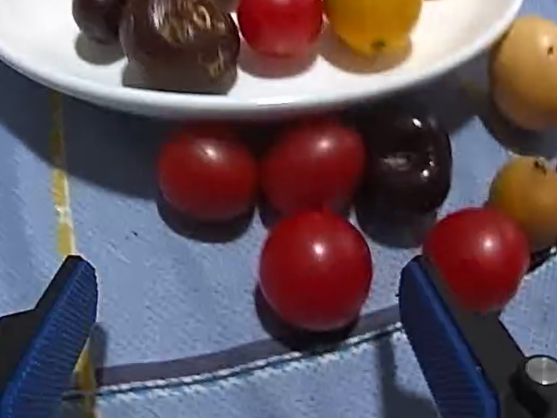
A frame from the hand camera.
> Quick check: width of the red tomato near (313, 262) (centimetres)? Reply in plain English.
2.8 cm or so.
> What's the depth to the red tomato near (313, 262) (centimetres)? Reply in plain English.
It's 12.4 cm away.
